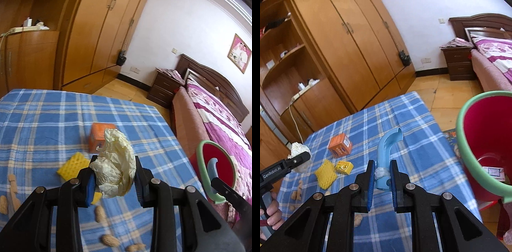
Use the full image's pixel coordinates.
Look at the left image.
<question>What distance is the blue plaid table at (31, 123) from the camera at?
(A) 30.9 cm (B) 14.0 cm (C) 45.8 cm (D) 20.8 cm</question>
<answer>(D) 20.8 cm</answer>
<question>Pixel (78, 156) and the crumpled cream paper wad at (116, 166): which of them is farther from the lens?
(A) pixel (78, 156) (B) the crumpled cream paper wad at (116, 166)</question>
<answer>(A) pixel (78, 156)</answer>
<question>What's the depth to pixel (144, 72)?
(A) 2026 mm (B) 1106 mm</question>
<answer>(A) 2026 mm</answer>
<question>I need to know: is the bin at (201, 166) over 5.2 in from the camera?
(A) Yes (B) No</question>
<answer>(A) Yes</answer>
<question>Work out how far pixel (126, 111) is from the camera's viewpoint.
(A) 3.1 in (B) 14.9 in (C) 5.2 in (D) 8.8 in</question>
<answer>(B) 14.9 in</answer>
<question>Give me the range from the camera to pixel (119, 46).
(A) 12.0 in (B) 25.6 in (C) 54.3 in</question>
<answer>(C) 54.3 in</answer>
